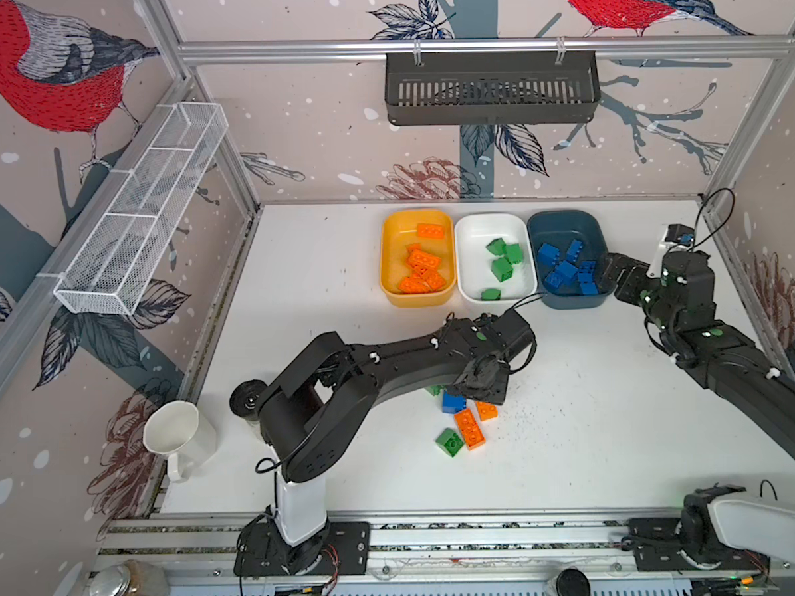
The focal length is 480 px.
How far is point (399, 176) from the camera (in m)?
1.228
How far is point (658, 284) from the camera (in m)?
0.744
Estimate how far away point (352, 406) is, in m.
0.464
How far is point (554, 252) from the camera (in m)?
1.092
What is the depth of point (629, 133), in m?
1.143
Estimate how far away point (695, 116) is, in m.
1.098
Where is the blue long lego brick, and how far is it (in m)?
(575, 248), 1.099 m
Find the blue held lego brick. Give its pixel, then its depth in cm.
(566, 280), 105.4 cm
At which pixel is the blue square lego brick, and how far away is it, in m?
(548, 254), 1.088 m
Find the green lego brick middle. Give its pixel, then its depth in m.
(514, 252), 1.087 m
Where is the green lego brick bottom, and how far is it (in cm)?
(448, 436), 83.9 cm
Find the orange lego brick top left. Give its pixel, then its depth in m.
(415, 283), 1.055 m
